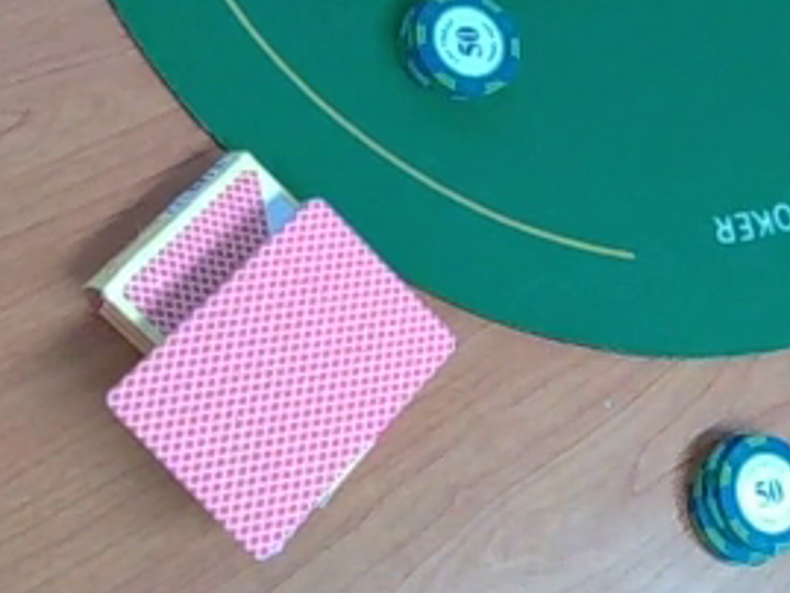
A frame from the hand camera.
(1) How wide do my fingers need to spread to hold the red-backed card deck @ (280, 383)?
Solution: ~88 mm
